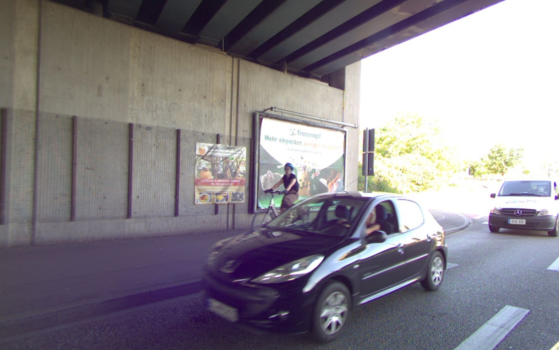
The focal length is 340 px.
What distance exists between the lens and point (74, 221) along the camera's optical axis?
6.86 meters

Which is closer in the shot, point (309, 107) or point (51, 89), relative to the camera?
point (51, 89)

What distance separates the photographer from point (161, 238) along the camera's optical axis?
7.46m

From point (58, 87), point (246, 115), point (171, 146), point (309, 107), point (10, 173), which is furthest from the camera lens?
point (309, 107)

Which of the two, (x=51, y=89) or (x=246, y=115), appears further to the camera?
(x=246, y=115)

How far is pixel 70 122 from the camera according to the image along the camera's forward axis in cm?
679

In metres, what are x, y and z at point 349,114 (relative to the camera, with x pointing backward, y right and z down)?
(-12.09, 2.50, -2.08)

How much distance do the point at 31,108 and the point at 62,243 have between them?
8.19 ft

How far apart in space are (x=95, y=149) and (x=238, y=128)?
349 centimetres

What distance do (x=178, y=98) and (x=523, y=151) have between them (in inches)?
2173

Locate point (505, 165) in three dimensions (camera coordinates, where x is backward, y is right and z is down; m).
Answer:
(-49.66, 33.54, -1.43)

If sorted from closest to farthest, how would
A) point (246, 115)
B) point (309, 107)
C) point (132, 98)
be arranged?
point (132, 98)
point (246, 115)
point (309, 107)

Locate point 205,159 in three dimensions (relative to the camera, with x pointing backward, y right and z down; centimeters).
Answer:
(-861, -185, -36)

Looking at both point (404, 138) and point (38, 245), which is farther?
point (404, 138)

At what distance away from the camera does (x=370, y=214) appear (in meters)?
4.61

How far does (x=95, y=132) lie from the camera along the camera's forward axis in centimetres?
708

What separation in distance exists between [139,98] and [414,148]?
5959 centimetres

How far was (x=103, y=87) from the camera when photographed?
284 inches

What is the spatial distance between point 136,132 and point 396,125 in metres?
62.2

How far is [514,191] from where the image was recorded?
12.7m

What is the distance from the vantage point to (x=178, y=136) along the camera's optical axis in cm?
815

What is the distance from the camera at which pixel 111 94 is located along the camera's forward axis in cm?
729

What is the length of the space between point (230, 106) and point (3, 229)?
5374 mm
